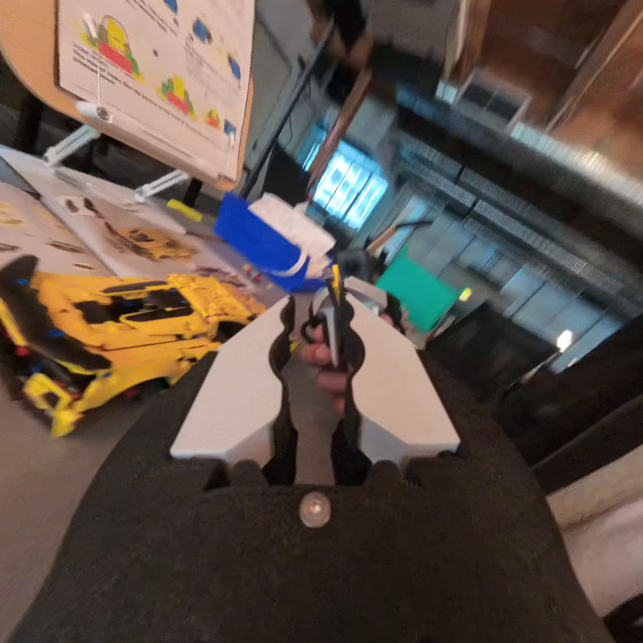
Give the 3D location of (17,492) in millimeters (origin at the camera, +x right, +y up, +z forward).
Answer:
(-148, -83, 131)

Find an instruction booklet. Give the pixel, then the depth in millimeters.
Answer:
[115, 222], 367 millimeters

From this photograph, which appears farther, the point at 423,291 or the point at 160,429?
the point at 423,291

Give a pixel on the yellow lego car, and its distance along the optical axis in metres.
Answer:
(122, 323), 0.187 metres

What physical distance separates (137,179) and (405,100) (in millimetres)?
3347

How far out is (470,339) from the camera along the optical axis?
1344 mm

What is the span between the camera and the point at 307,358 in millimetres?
247

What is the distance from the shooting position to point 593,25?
7.637ft

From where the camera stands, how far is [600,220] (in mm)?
3978

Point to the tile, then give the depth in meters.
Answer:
(335,278), 0.157 meters

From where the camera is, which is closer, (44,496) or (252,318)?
(44,496)

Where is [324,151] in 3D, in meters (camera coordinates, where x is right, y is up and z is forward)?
(0.045, 2.686, 4.272)

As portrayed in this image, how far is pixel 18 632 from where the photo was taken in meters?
0.04

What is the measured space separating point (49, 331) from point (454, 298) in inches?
58.85

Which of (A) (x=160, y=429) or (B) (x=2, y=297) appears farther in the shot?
(B) (x=2, y=297)

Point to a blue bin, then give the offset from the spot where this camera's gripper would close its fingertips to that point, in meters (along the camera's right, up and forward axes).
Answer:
(257, 240), offset (-0.150, 0.177, 0.483)

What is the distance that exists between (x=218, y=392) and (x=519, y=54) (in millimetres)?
4642

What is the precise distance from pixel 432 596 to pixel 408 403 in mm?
40

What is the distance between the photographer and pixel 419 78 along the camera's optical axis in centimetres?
73.2

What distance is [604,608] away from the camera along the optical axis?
0.16 m

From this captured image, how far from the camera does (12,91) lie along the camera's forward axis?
2024mm
